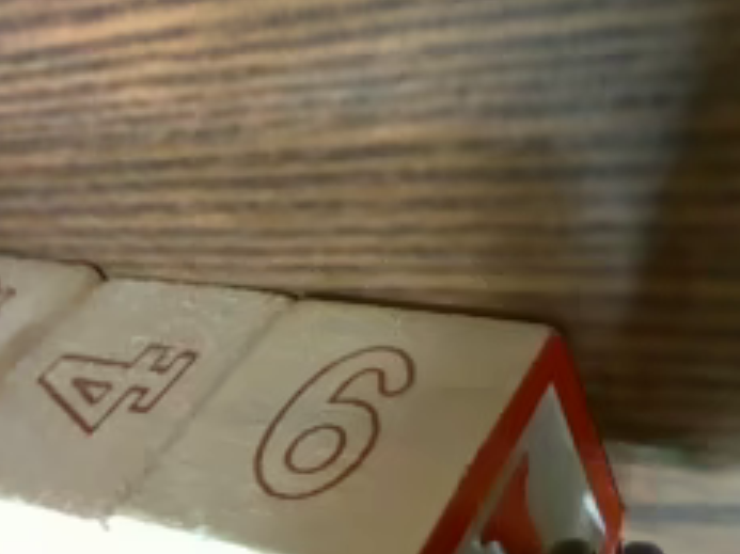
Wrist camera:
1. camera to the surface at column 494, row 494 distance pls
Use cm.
8.7 centimeters
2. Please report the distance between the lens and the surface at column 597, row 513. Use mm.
103 millimeters
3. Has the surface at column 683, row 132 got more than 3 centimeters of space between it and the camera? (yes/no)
Yes
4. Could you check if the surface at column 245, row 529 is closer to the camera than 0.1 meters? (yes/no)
Yes
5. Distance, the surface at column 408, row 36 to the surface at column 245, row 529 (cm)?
4.1 centimeters
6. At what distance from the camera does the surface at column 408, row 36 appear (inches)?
3.2 inches
